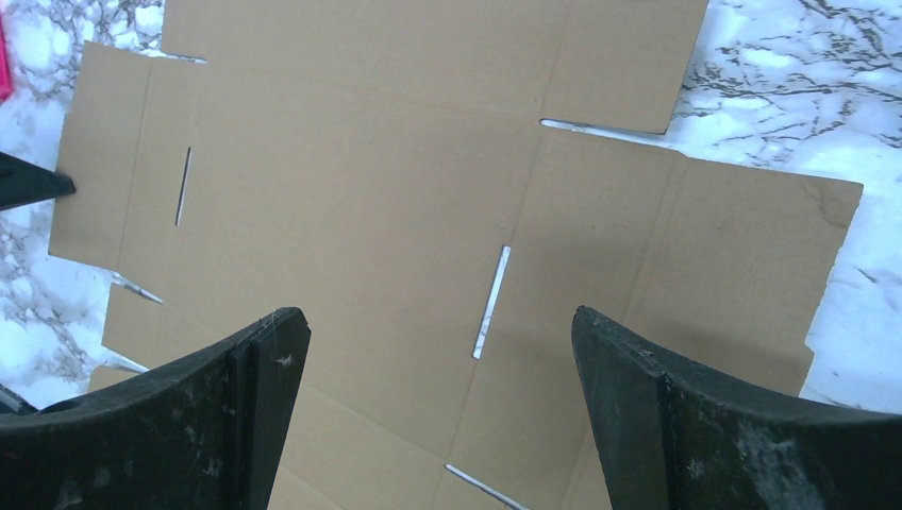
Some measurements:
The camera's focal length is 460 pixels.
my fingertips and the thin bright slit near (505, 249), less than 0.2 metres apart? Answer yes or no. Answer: yes
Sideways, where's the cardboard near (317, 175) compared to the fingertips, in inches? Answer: 3.1 inches left
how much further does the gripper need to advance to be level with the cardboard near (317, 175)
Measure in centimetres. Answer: ~13.8 centimetres
